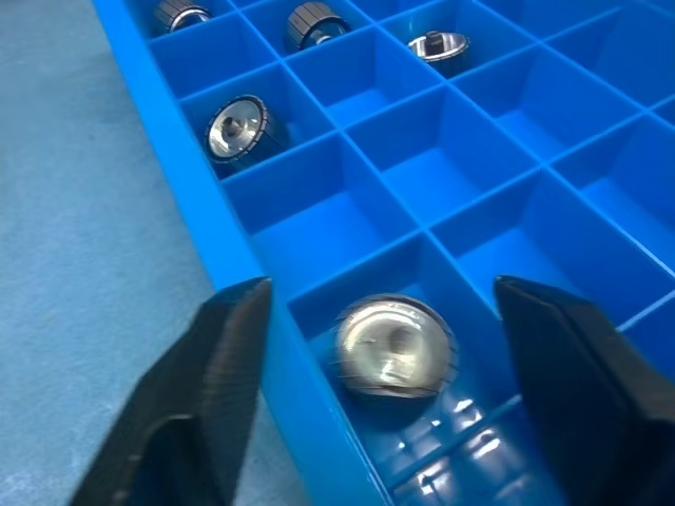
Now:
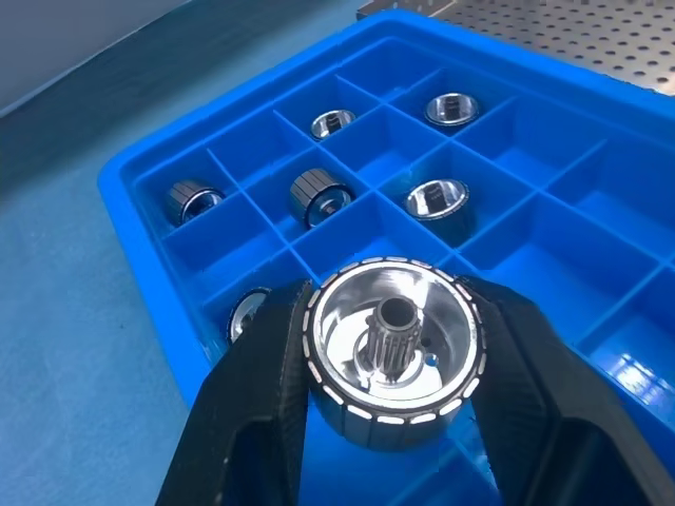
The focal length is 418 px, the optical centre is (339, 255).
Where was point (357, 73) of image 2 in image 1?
out of view
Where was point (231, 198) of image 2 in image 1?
[225, 16]
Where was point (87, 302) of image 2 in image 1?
[56, 113]
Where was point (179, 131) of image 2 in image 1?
out of view
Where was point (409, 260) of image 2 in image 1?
moved
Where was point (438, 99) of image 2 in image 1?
out of view
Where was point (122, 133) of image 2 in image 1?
out of view
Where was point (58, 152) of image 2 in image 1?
out of view
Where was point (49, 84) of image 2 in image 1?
out of view
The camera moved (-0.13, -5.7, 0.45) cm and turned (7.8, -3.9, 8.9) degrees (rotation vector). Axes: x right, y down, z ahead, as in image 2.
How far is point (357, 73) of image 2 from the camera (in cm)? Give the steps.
In image 1: out of view, so can't triangulate
Depth ≈ 29.4 cm
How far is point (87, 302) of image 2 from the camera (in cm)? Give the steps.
In image 1: (56, 113)
Lens distortion: small
Corrected for the turn = (56, 113) rotated by (-7.8, 3.9, -8.9) degrees = (90, 218)
Shift in y = 218 - 302 = -84 px
Pixels from centre = 218 - 255 = -37 px
Depth = (focal length × move down - pixels from centre × move ahead) / shift = (418 × (-5.7) - (-37) × 0.45) / (-84) = (-2382.6 - (-16.65)) / (-84) = -2365.95 / (-84) = 28.2 cm
